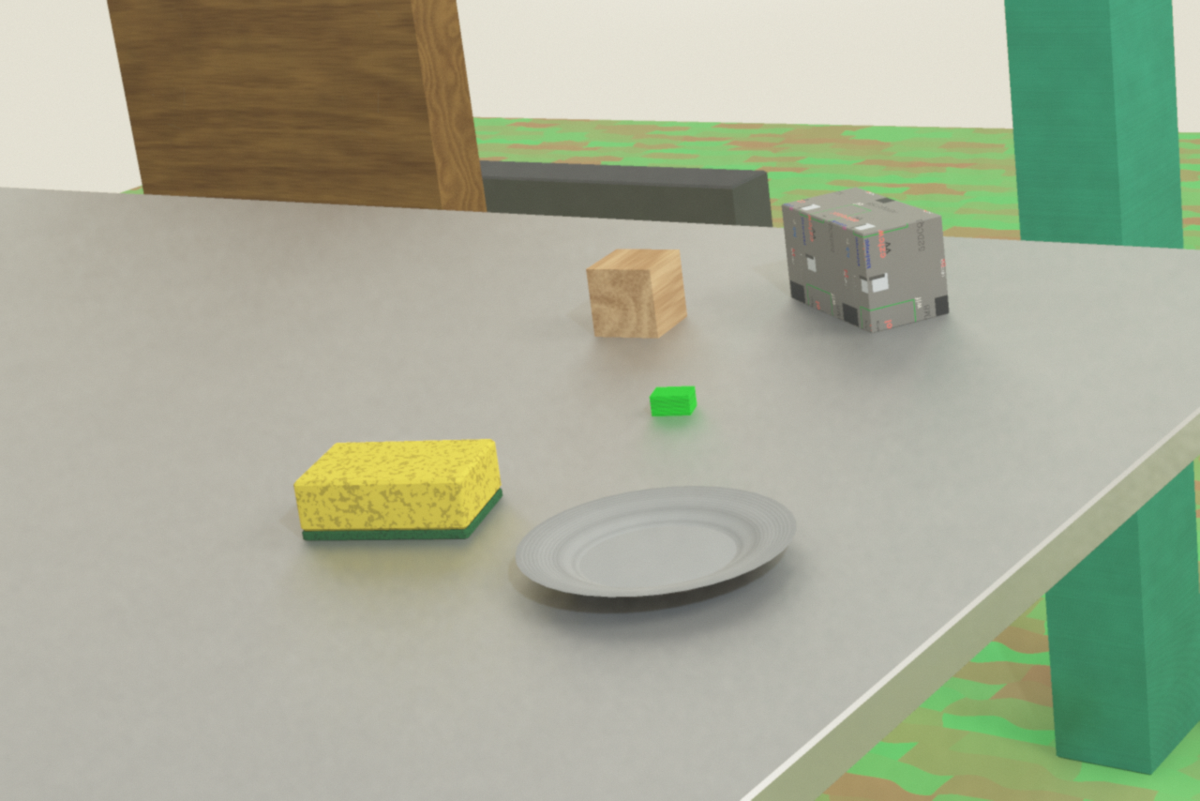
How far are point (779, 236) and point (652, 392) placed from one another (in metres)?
0.426

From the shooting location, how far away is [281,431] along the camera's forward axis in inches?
62.15

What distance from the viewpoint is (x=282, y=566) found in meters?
1.341

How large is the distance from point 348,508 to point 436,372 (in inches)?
12.52

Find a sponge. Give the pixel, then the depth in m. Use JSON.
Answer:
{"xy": [398, 491], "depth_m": 1.345}

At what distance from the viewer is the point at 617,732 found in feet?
3.557

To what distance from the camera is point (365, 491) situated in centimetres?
135.1

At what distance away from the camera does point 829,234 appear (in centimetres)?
164.6

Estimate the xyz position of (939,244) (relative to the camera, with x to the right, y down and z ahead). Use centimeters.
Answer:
(24.0, -11.0, 162.5)

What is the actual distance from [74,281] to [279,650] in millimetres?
920

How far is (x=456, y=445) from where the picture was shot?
1.389 metres

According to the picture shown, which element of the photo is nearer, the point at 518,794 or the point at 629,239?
the point at 518,794

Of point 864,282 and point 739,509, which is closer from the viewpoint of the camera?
point 739,509

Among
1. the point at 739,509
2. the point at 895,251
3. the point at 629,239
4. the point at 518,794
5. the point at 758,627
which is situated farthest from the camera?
the point at 629,239

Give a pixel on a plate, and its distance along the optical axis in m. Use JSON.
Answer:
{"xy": [655, 541], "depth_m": 1.294}

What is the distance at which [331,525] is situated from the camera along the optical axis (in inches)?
53.75

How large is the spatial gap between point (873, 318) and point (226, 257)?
2.310 ft

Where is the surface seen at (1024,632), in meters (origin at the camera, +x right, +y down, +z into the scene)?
(0.612, 0.334, 3.314)

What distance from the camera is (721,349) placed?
163.1 cm
